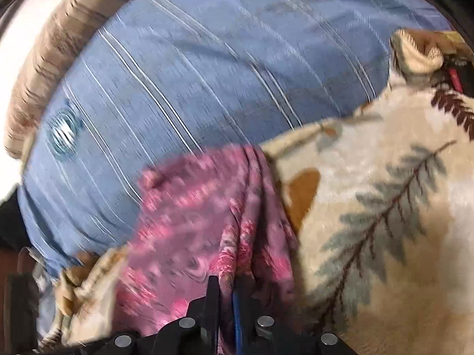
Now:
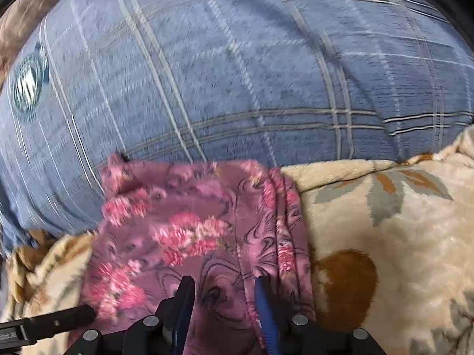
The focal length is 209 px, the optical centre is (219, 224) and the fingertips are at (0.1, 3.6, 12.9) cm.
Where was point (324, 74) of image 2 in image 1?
[260, 80]
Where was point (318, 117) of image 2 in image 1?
[266, 107]
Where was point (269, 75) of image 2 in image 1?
[228, 92]
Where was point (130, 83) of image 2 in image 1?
[148, 118]
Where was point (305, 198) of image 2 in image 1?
[274, 160]
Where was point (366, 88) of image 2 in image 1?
[291, 77]
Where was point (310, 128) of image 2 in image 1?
[265, 116]
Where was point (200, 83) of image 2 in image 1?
[191, 109]
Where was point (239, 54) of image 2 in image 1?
[207, 85]
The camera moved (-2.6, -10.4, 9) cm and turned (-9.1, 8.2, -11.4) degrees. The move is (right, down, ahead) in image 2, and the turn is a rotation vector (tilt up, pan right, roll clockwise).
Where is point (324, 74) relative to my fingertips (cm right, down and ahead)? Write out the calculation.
In image 1: (260, 80)
Lens distortion: too large to triangulate
Depth by eye: about 14.4 cm
Right of the camera: about 10.2 cm
Down from the camera: about -14.6 cm
From the fingertips = (right, down, depth) - fingertips = (10.2, -14.6, 14.4) - (0.1, 3.6, 12.9) = (10.1, -18.2, 1.5) cm
Is that point where the fingertips would close? no
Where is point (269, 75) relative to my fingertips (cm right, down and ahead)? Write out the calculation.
In image 1: (228, 92)
Lens distortion: too large to triangulate
Depth by eye: about 15.8 cm
Right of the camera: about 4.8 cm
Down from the camera: about -14.3 cm
From the fingertips = (right, down, depth) - fingertips = (4.8, -14.3, 15.8) - (0.1, 3.6, 12.9) = (4.7, -17.9, 2.9) cm
Is that point where the fingertips would close? no
